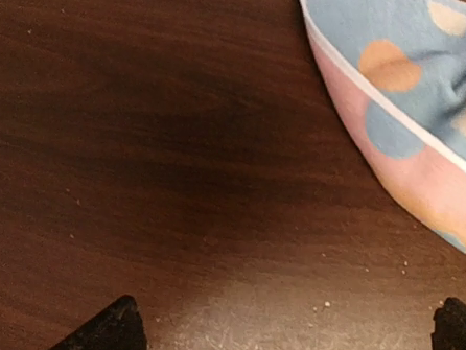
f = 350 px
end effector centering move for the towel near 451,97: 0.109 m right and 0.023 m up.
